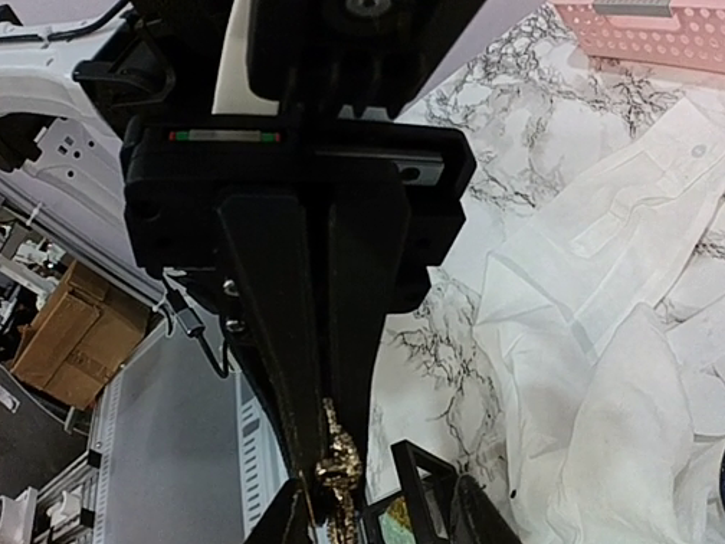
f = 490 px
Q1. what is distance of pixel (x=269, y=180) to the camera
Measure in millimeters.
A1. I'd estimate 116mm.

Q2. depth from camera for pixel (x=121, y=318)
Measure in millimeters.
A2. Its depth is about 798mm.

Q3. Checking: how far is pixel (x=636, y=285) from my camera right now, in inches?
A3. Pixel (x=636, y=285) sits about 11.7in away.

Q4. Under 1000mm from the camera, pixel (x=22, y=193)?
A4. Yes.

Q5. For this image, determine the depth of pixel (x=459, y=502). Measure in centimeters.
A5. I'd say 8.6cm.

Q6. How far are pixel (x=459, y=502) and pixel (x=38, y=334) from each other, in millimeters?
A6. Around 913mm.

